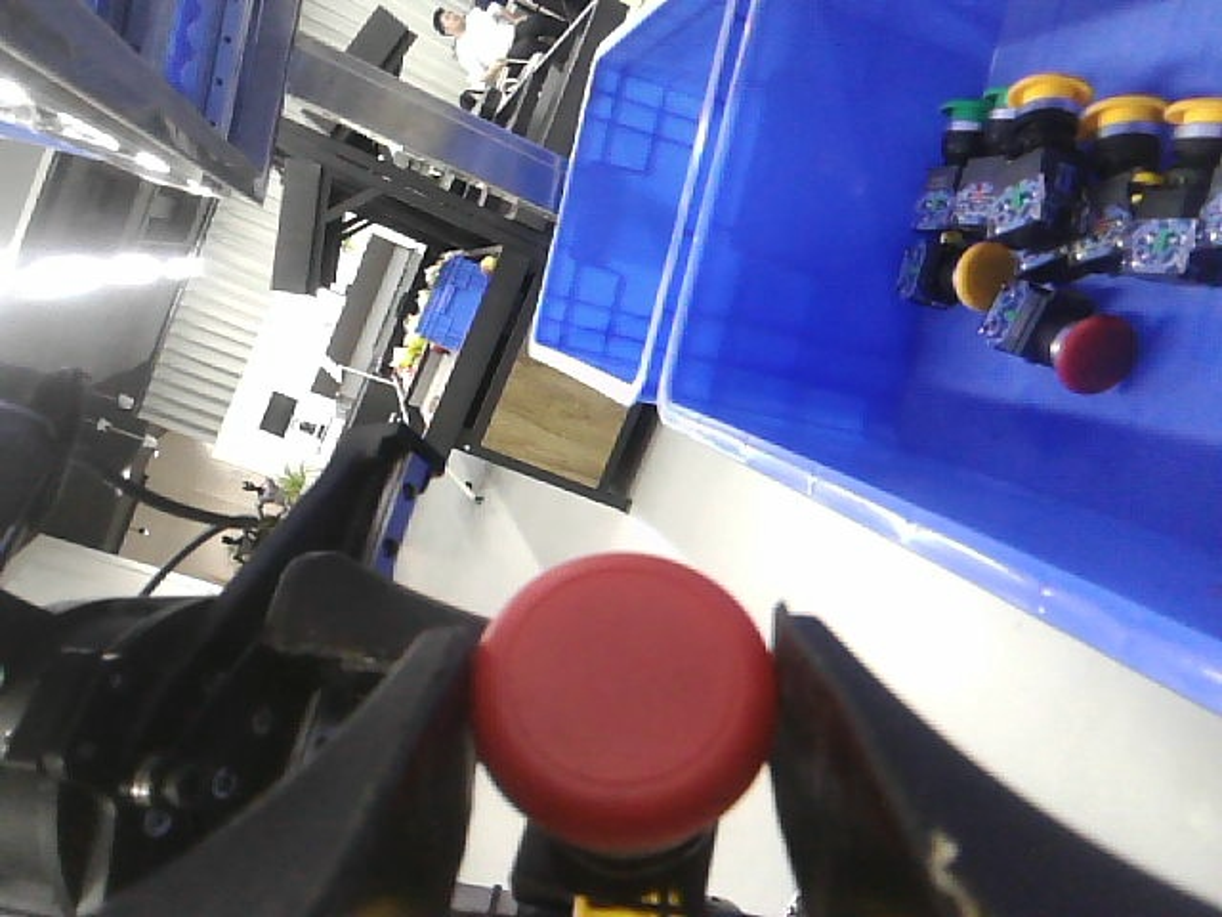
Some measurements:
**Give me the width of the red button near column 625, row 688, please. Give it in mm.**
32

